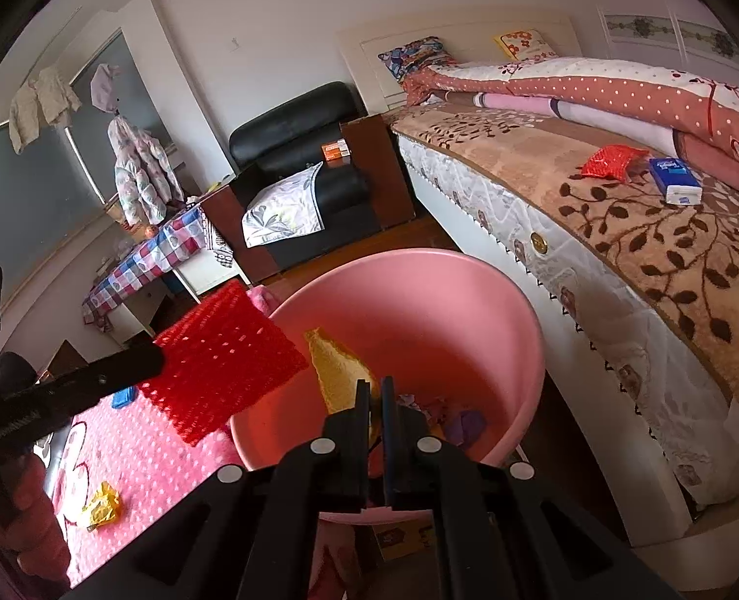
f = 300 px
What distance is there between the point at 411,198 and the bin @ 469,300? approximately 47 in
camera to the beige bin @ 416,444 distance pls The camera can't see the beige bin from here.
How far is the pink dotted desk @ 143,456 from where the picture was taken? approximately 9 in
